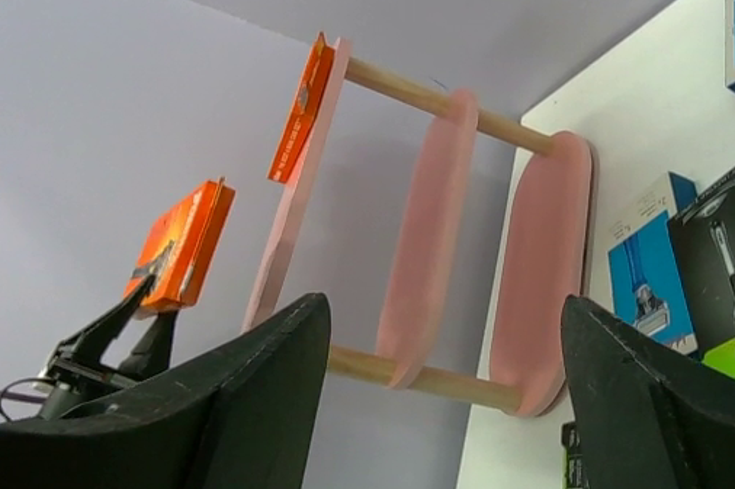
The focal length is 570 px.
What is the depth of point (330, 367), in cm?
61.2
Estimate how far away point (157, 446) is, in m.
0.07
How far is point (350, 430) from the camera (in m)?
0.82
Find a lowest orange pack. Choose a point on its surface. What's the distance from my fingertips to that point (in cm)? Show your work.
Where the fingertips would meet: at (434, 298), depth ≈ 14.9 cm
Lowest orange pack: at (182, 238), depth ≈ 43.9 cm
Ahead = object depth - fingertip depth = 43.9 - 14.9 = 29.0 cm
Right of the fingertips ≈ -20.1 cm
Down from the fingertips ≈ -0.9 cm
Total distance = √(ahead² + right² + down²) = √(29.0² + (-20.1)² + (-0.9)²) = 35.3 cm
